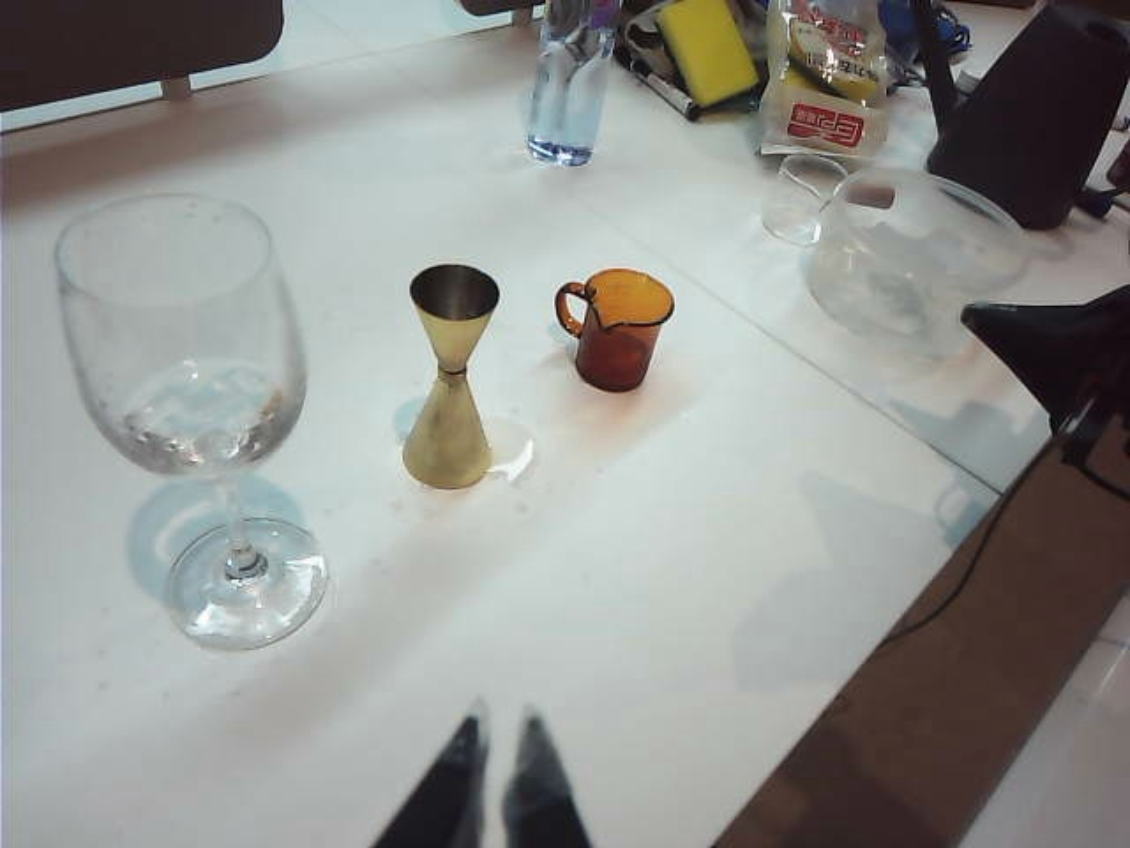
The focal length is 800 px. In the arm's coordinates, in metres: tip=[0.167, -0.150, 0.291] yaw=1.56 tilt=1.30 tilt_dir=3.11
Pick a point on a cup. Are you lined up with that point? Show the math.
Cup: at (629, 304)
Spot straight below the gripper: below the image
Error right in the image: about 0.057 m
Error up in the image: about 0.384 m
Image right, in the arm's axes = (cos(yaw), sin(yaw)) = (cos(1.56), sin(1.56)) = (0.011, 1.000)
Image up, in the arm's axes = (-sin(yaw), cos(yaw)) = (-1.000, 0.011)
Move = error right * image right + error up * image up = 0.057 * (0.011, 1.000) + 0.384 * (-1.000, 0.011) = (-0.383, 0.061) m
Target = tip + move = (0.167, -0.150) + (-0.383, 0.061) = (-0.216, -0.089) m
Length of the move = sqrt((-0.383)^2 + 0.061^2) = 0.388 m
Lined up (within 0.02 m)? 0.388 >= 0.02, so no
